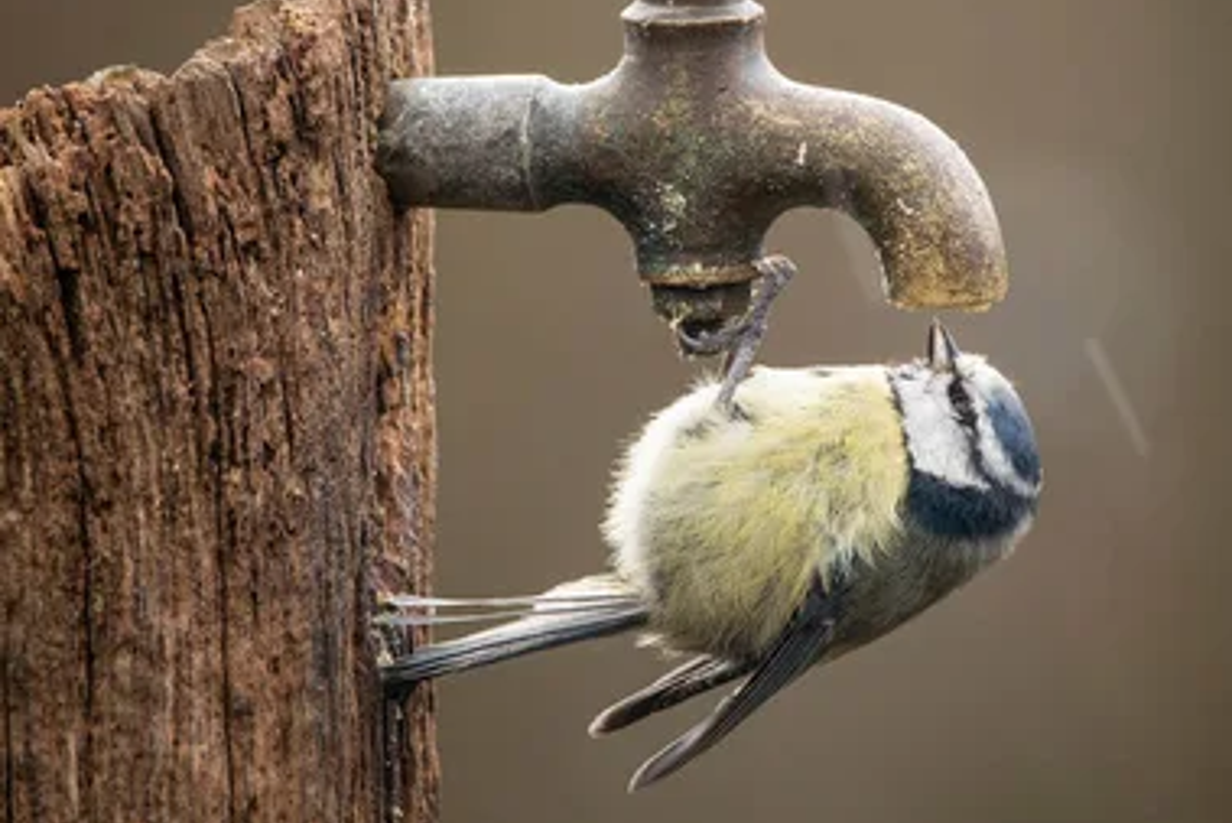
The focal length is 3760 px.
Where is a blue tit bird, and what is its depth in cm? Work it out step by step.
Pixel: (775, 531)
Opposite edges: (391, 688), (1022, 414)
Span in pixels = sqrt((1022 - 391)^2 + (688 - 414)^2) = 688 px
True span: about 11.7 cm
Distance = focal length * true span / span in pixels = 3760 * 11.7 / 688 = 63.9 cm
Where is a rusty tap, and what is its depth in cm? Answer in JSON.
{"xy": [700, 73], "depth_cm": 58.0}
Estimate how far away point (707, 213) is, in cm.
58.3
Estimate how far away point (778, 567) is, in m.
0.634
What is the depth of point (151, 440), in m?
0.535
